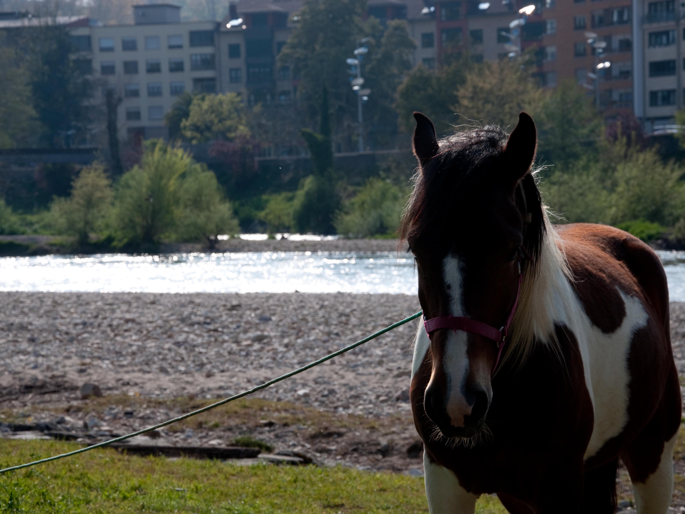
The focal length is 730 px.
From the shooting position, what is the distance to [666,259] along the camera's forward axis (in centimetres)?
2844

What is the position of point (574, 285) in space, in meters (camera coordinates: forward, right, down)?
(2.87, 0.92, 0.11)

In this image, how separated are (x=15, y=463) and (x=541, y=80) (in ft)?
200

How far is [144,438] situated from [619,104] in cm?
5649

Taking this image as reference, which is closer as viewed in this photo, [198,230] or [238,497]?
[238,497]

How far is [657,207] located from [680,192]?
1.46 metres

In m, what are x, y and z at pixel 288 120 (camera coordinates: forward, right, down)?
(62.22, -4.61, -11.64)

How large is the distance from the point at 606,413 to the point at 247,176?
5710 centimetres

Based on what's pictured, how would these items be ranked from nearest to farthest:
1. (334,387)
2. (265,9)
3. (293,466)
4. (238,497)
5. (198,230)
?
(238,497), (293,466), (334,387), (198,230), (265,9)

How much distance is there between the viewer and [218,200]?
145ft

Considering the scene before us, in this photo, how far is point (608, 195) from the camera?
122 feet

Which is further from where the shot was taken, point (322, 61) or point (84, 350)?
point (322, 61)

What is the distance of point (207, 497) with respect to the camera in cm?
480

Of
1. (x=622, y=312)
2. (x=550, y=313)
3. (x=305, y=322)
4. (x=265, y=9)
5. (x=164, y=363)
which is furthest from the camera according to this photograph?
(x=265, y=9)

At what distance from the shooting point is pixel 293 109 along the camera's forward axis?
6309 cm

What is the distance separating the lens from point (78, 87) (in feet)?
224

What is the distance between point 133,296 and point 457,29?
55.2 m

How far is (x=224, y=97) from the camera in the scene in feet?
214

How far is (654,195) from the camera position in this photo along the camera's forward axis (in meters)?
35.6

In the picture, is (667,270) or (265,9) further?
(265,9)

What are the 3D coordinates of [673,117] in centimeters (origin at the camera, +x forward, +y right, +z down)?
(5284, 2416, -1016)

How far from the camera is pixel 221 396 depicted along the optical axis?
866 centimetres

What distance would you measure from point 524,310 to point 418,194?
536 mm
